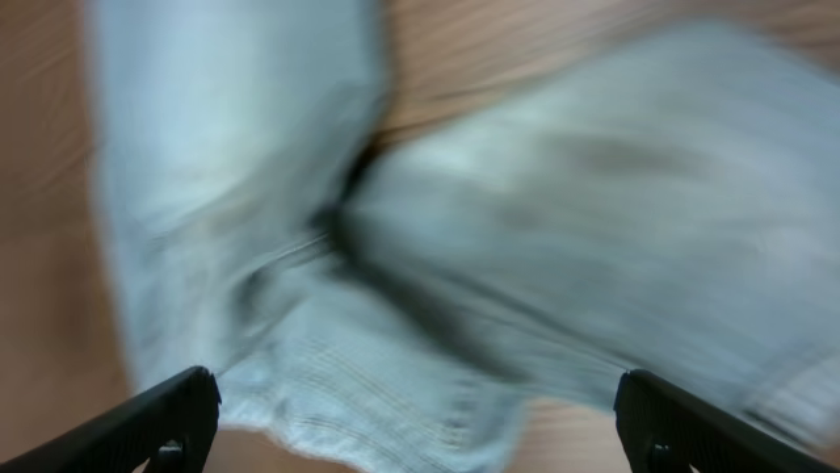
Question: Compute the distance between the fingertips and the denim at [605, 217]. [metres]
Answer: Roughly 0.178 m

